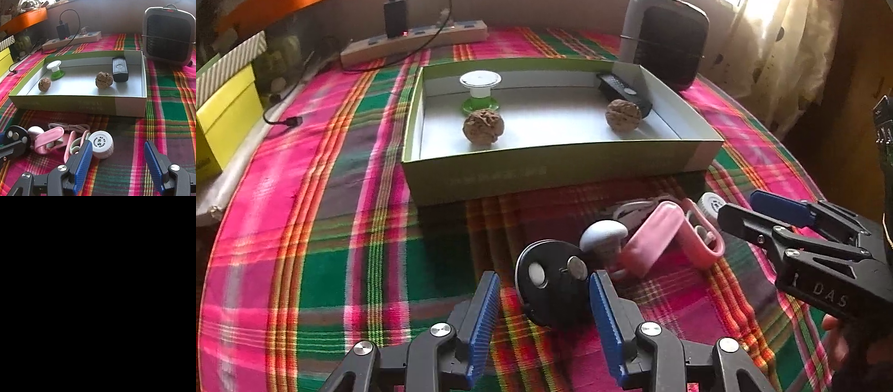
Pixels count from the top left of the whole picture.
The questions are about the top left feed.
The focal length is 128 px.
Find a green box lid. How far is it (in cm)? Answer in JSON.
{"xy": [81, 102], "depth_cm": 16.1}
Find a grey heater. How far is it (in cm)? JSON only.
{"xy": [169, 36], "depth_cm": 21.4}
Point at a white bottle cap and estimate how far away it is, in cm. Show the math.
Pixel: (101, 143)
Opposite edges: (98, 130), (106, 158)
Size in the image = √((106 - 98)² + (158 - 130)²) = 29 px
True size ≈ 3.1 cm
Depth = focal length × true size / size in the image = 128 × 3.1 / 29 = 13.7 cm
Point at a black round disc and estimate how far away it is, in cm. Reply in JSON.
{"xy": [17, 139], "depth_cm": 13.2}
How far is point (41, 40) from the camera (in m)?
0.517
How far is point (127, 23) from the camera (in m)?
0.475
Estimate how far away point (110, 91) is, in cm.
20.9
